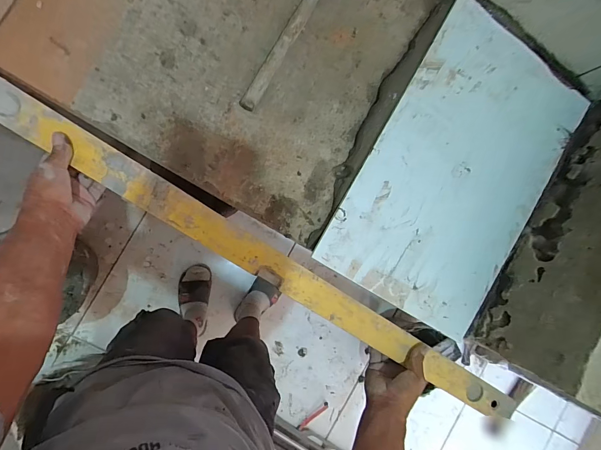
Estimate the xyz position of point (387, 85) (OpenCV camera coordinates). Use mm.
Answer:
(139, -223, 547)

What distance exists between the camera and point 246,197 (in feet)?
1.676

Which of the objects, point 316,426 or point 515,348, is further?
point 316,426

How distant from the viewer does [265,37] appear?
516 millimetres

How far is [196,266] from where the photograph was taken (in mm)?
1123

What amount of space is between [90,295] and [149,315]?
505mm

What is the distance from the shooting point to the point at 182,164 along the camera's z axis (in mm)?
491

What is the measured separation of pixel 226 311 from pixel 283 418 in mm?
478

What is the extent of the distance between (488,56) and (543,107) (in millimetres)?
148

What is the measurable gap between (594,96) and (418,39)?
13.72 inches

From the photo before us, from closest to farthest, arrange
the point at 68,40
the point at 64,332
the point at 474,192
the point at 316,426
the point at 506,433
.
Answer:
the point at 68,40
the point at 474,192
the point at 64,332
the point at 316,426
the point at 506,433

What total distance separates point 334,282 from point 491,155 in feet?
2.595

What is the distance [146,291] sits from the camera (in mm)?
1105

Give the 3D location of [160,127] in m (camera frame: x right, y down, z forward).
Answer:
(-0.205, -0.141, 0.484)

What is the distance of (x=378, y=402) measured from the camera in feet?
1.531

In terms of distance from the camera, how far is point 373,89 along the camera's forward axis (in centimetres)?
55.4

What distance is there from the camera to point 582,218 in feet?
1.744

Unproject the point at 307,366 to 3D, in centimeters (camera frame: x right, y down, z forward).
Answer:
(2.6, 55.4, 125.4)

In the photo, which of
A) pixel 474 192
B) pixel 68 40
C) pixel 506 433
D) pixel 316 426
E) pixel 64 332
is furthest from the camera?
pixel 506 433

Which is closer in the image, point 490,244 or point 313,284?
point 313,284

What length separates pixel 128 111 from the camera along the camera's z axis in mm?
475

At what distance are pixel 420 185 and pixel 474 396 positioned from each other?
370 millimetres

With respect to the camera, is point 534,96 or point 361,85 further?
point 534,96
